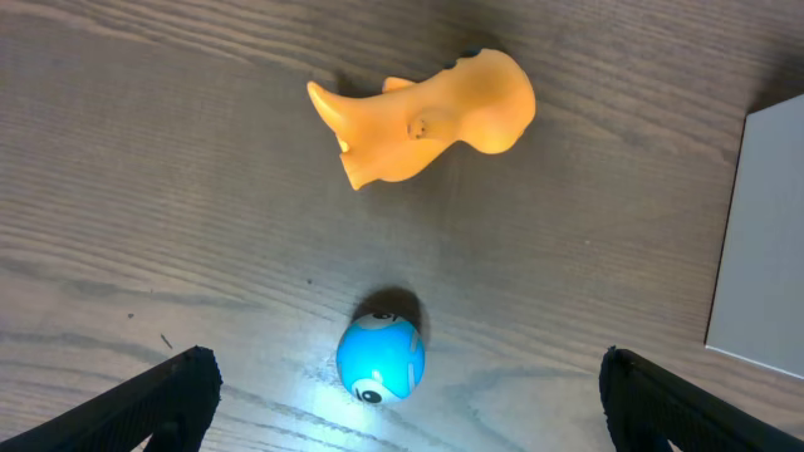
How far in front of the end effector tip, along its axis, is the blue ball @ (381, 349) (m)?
0.121 meters
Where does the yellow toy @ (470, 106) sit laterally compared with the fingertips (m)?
Right 0.042 meters
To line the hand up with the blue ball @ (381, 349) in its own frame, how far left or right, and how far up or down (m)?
Left 0.014 meters, down 0.106 meters
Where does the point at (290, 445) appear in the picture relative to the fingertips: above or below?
Below
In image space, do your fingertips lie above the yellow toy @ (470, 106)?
No
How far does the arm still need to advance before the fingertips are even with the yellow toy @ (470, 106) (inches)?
7.6 inches
